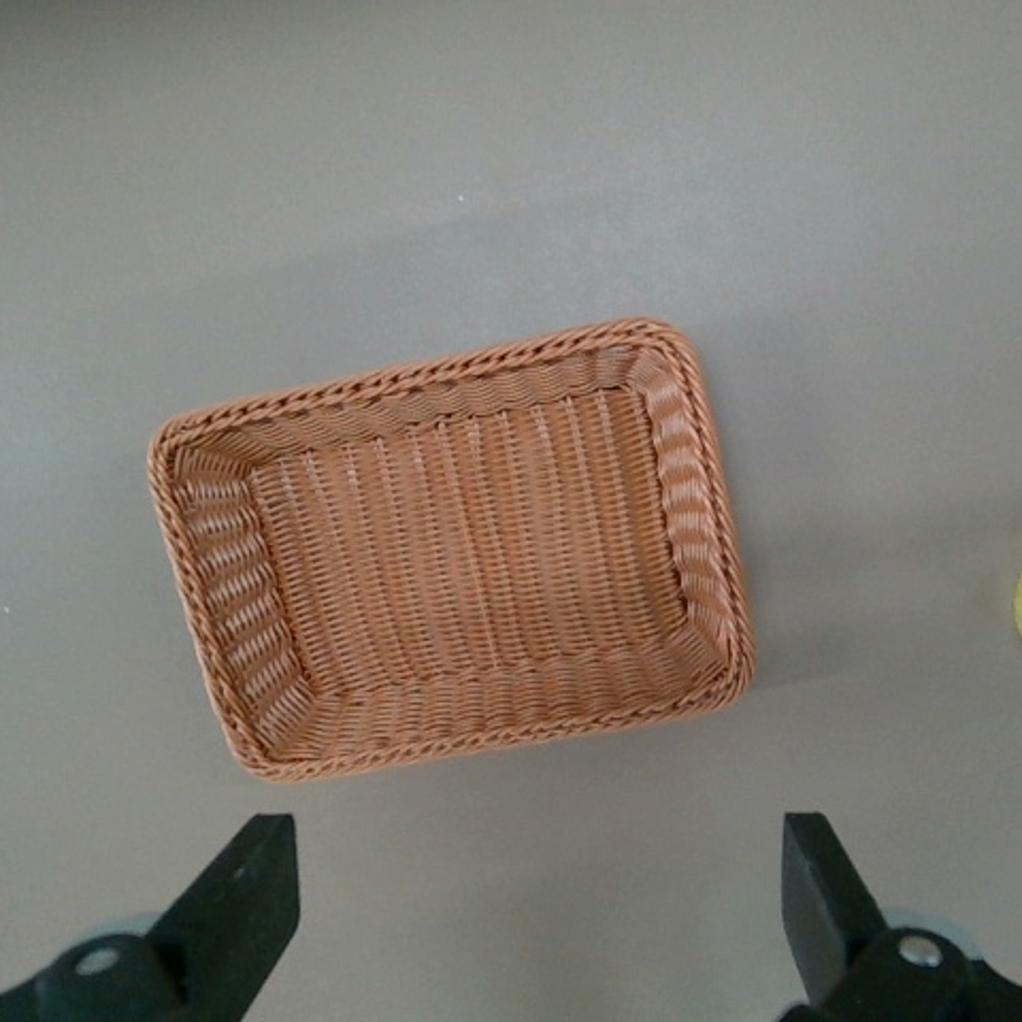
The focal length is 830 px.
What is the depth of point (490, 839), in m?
0.600
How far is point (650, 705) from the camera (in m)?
0.521
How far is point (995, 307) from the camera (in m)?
0.530
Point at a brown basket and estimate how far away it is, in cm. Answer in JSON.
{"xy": [471, 552], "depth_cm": 56.5}
